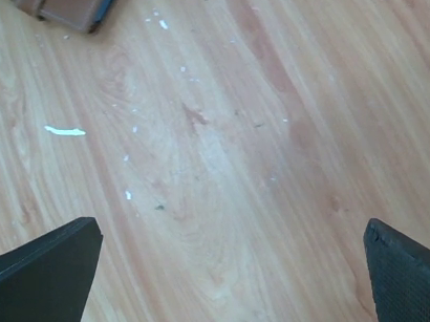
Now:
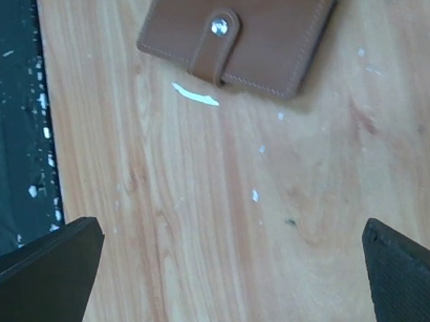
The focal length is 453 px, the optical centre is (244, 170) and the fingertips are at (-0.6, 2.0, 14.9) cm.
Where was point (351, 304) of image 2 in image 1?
[219, 256]
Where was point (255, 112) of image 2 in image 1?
[115, 131]
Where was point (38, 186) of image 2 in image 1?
out of view
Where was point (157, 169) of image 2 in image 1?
[45, 198]
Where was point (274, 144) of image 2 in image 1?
[134, 151]
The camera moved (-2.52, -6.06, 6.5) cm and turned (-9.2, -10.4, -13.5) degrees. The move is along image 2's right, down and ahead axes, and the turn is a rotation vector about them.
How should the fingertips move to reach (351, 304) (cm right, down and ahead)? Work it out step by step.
Match in image 1: (219, 256)
Lens distortion: small
With the camera's turn undone = (219, 256) rotated by (9.2, 10.4, 13.5) degrees = (290, 184)
Disparity in y = 184 − 304 = -120 px
Pixels from centre = 184 − 170 = 14 px
Depth = (focal length × move down − pixels from centre × move ahead) / disparity = (453 × (-6.06) − 14 × 6.5) / (-120) = (-2745.18 − 91) / (-120) = -2836.18 / (-120) = 23.6 cm
Right of the camera = (x − centre x) × depth / focal length = (351 − 244) × 23.6 / 453 = 5.6 cm
Down from the camera = (y − centre y) × depth / focal length = (304 − 170) × 23.6 / 453 = 7.0 cm
From the fingertips = (right, down, depth) − fingertips = (5.6, 7.0, 23.6) − (-0.6, 2.0, 14.9) = (6.2, 5.0, 8.7) cm
Would closing now pinch that exact spot? no
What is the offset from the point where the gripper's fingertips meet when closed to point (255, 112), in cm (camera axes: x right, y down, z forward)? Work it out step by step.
Match in image 1: (115, 131)
Lens distortion: small
With the camera's turn undone = (115, 131) rotated by (9.2, 10.4, 13.5) degrees = (218, 39)
Disparity in y = 39 − 112 = -73 px
Pixels from centre = 39 − 170 = -131 px
Depth = (focal length × move down − pixels from centre × move ahead) / disparity = (453 × (-6.06) − (-131) × 6.5) / (-73) = (-2745.18 − (-851.5)) / (-73) = -1893.68 / (-73) = 25.9 cm
Right of the camera = (x − centre x) × depth / focal length = (255 − 244) × 25.9 / 453 = 0.6 cm
Down from the camera = (y − centre y) × depth / focal length = (112 − 170) × 25.9 / 453 = -3.3 cm
From the fingertips = (right, down, depth) − fingertips = (0.6, -3.3, 25.9) − (-0.6, 2.0, 14.9) = (1.2, -5.3, 11.0) cm
Would closing now pinch that exact spot? no
